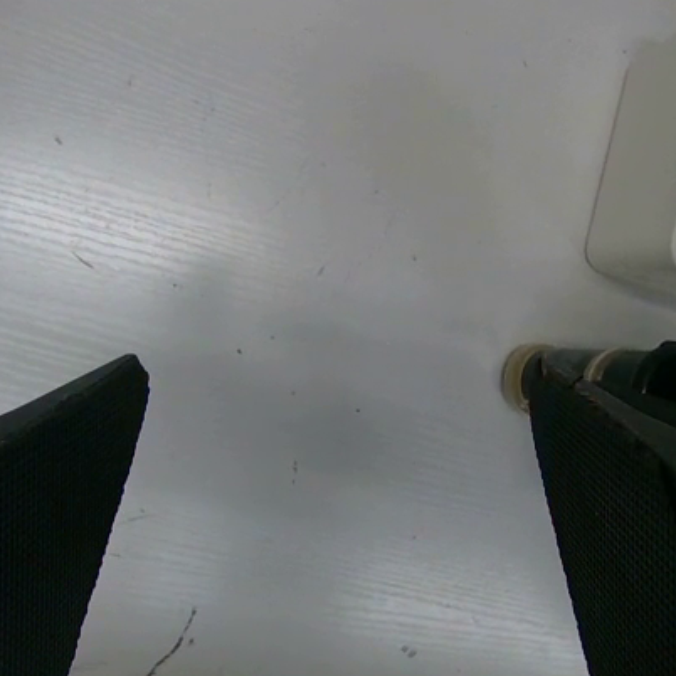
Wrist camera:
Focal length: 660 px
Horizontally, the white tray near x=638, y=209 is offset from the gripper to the right.
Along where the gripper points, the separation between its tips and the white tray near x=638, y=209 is 0.156m.
